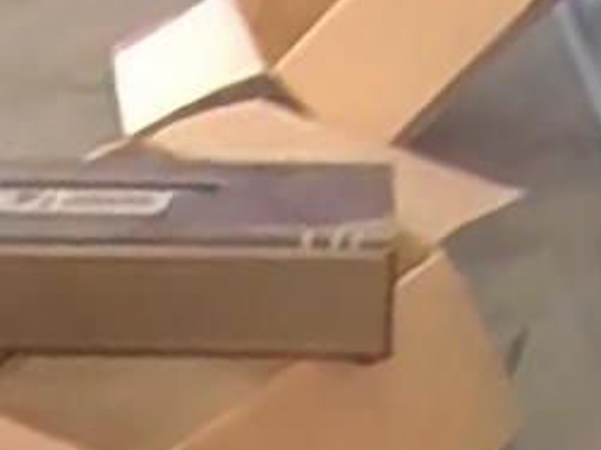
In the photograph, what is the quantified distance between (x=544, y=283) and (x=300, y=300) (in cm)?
42.8

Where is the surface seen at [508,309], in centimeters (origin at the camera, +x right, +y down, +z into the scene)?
(18.2, 7.4, 139.5)

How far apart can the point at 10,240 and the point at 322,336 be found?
0.202 m

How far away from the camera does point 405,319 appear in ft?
3.824

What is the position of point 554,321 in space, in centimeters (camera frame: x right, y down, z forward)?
(21.8, 8.3, 137.1)

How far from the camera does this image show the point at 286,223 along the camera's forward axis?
3.224 ft

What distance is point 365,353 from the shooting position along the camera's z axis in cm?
100.1

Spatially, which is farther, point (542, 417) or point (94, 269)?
point (542, 417)

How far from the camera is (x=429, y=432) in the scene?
1168mm

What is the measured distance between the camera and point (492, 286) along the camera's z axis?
55.48 inches

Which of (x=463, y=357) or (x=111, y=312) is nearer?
(x=111, y=312)

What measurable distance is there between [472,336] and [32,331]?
1.136 ft

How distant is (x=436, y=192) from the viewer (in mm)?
1301

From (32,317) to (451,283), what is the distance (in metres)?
0.320

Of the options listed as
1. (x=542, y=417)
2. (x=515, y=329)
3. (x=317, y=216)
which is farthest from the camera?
(x=515, y=329)

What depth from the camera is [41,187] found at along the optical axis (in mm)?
1031

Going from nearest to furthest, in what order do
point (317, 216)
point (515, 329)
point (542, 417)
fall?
point (317, 216), point (542, 417), point (515, 329)

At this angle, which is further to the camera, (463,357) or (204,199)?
(463,357)

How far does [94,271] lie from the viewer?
99.7cm

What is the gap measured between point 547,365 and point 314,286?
454mm

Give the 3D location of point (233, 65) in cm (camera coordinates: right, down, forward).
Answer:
(-7.2, -17.2, 175.9)

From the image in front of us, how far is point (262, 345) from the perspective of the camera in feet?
3.278

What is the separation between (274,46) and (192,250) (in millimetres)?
1090
